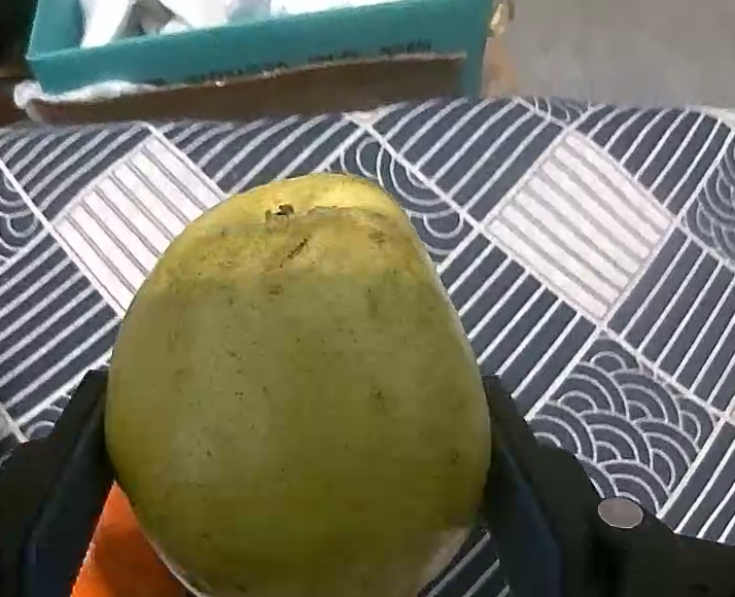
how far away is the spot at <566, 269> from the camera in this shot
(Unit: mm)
Maybe 289 millimeters.

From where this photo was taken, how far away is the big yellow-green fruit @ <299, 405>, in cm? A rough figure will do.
I'd estimate 8 centimeters.

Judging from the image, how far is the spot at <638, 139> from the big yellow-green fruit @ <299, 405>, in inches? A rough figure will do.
Approximately 11 inches.

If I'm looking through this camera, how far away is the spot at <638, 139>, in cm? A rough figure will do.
About 30 centimeters.

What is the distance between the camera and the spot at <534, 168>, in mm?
300 millimeters, roughly.

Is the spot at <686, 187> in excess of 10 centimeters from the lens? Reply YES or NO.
YES

